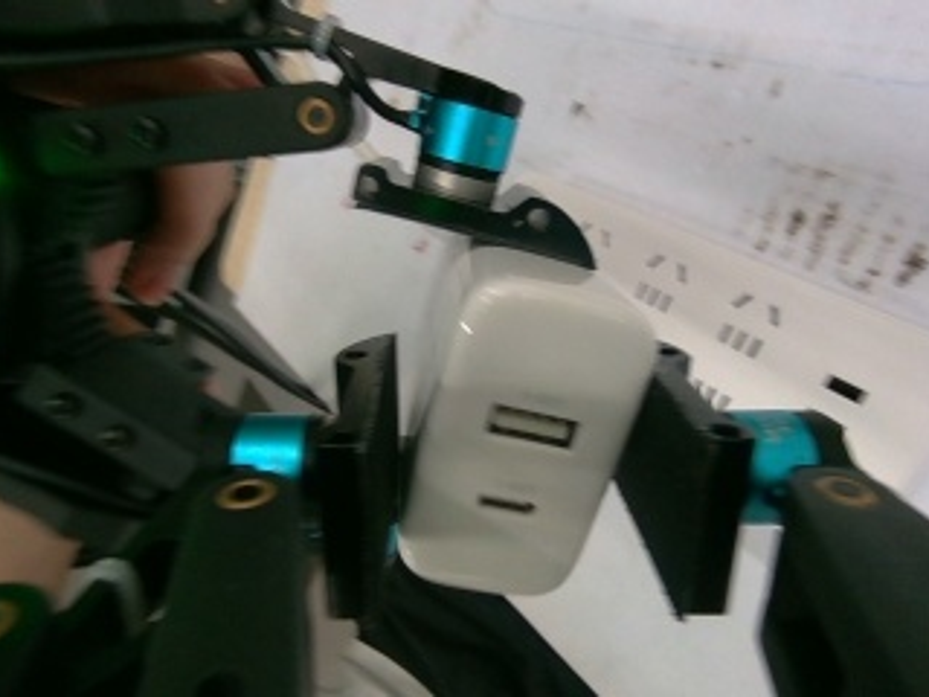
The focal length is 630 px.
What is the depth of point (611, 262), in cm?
28.8
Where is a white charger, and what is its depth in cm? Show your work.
Position in the image: (547, 361)
Edge pixels: (425, 408), (622, 442)
Span in pixels = √((622 - 425)² + (442 - 408)²) = 200 px
Physical span ≈ 3.0 cm
Distance = focal length × physical span / span in pixels = 630 × 3.0 / 200 = 9.4 cm
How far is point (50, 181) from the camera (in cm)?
11.0
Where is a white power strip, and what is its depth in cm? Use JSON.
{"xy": [794, 349], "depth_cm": 23.3}
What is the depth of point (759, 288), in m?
0.244
